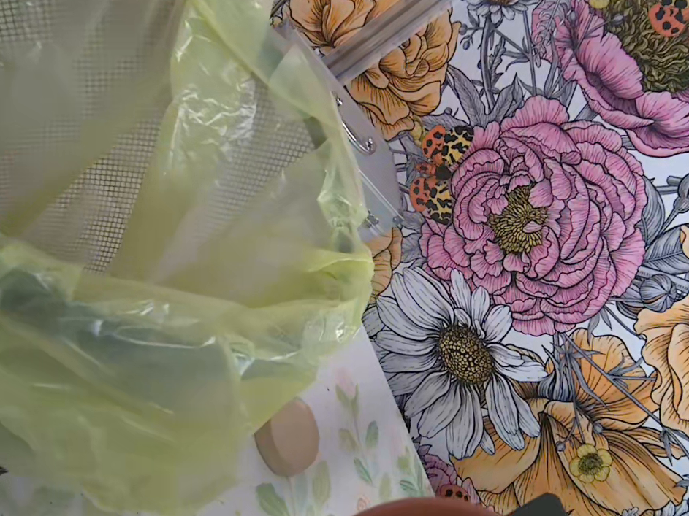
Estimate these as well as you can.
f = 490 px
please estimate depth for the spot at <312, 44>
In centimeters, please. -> 86.1 centimeters
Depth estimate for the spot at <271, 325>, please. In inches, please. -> 6.6 inches
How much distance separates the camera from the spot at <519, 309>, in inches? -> 30.1 inches
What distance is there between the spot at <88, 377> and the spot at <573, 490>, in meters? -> 0.804 meters
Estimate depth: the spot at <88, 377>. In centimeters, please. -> 13.1 centimeters
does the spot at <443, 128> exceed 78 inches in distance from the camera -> no
